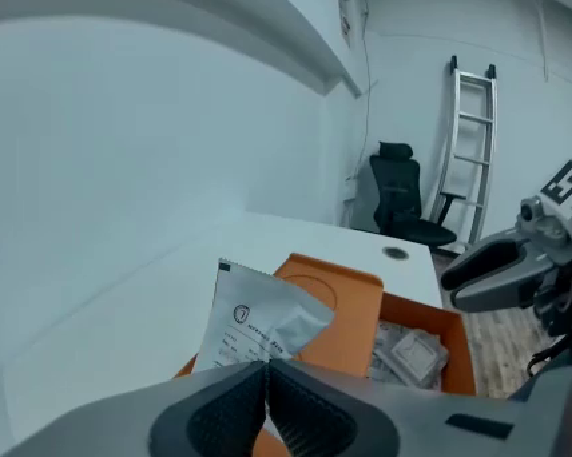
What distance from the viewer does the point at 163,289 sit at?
338 mm

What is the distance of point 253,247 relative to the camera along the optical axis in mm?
494

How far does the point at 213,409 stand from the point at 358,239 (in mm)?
540

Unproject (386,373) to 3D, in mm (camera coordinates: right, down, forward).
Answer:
(123, 164, 188)

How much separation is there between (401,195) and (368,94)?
1.011m

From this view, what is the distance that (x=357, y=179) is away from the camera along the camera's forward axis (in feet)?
6.867

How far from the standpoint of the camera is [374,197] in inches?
82.12

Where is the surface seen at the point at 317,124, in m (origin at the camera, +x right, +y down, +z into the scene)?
(0.211, -0.683, 1.293)

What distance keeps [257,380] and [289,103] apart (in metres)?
1.085

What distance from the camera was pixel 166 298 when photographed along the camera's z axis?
316 millimetres

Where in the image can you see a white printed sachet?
[262,314]

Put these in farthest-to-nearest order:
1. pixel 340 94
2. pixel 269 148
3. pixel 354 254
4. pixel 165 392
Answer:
pixel 340 94, pixel 269 148, pixel 354 254, pixel 165 392

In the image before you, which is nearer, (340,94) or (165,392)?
(165,392)

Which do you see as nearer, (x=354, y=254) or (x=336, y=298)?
(x=336, y=298)

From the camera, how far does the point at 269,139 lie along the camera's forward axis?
82.7 centimetres

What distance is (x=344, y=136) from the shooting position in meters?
1.607

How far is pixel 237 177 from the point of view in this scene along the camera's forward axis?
0.681 meters

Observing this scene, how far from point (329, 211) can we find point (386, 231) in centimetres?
50.0
